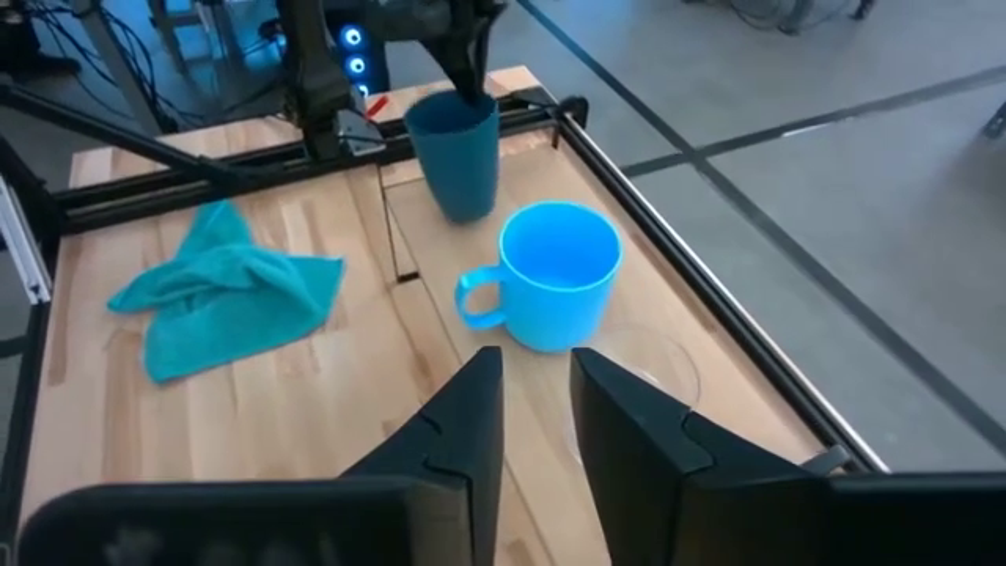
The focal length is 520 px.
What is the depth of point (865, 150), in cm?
230.7
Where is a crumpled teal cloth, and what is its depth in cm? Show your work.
Pixel: (220, 291)
Endpoints: (150, 378), (275, 252)
Apparent size = √((275 - 150)² + (378 - 252)²) = 177 px
Real size ≈ 19.0 cm
Depth = focal length × real size / apparent size = 520 × 19.0 / 177 = 55.8 cm
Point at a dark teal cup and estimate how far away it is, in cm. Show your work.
Pixel: (456, 150)
Endpoints: (452, 91), (452, 222)
Apparent size = 222 - 91 = 131 px
Real size ≈ 11.5 cm
Depth = focal length × real size / apparent size = 520 × 11.5 / 131 = 45.6 cm
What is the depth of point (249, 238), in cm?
67.5
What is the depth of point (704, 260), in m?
1.839
